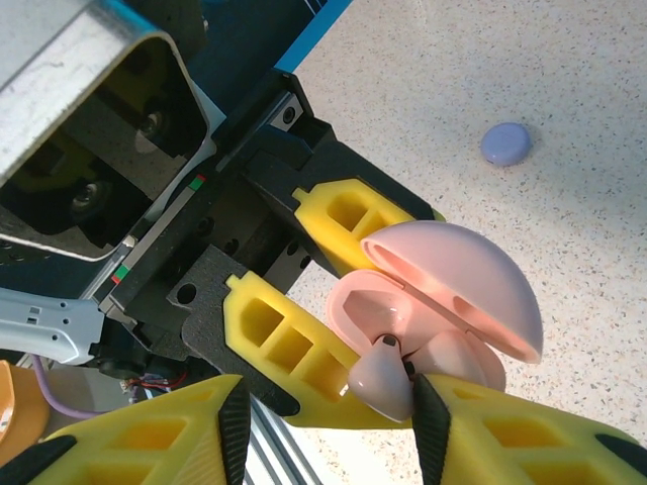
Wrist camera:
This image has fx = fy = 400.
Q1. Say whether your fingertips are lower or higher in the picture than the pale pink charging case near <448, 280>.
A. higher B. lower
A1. B

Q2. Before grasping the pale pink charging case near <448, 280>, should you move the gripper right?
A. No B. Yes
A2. B

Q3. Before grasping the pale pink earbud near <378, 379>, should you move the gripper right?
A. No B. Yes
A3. B

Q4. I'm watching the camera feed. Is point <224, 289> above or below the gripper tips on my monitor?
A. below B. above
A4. B

